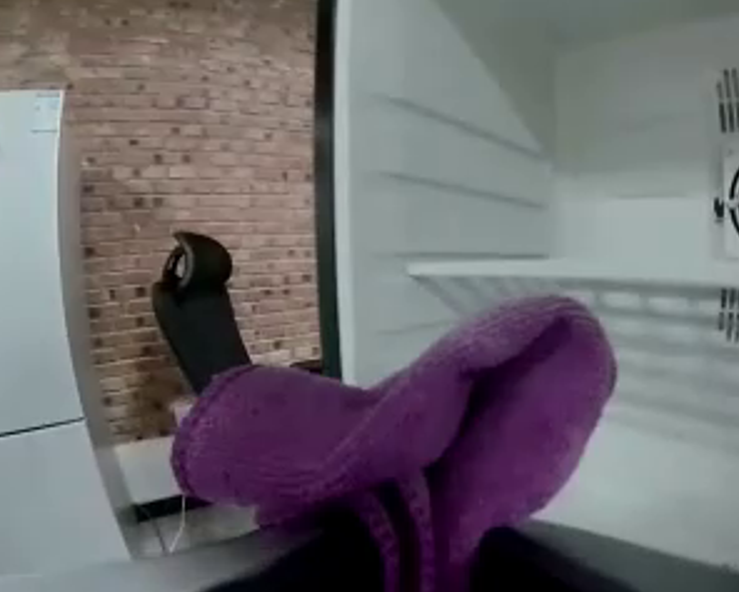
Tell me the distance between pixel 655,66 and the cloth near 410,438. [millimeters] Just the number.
295

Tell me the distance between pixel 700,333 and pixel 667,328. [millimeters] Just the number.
24

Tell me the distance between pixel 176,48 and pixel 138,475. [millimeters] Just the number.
1702

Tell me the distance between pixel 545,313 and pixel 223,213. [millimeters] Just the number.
1620

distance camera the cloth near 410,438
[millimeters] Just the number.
80

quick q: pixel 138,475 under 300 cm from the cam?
yes

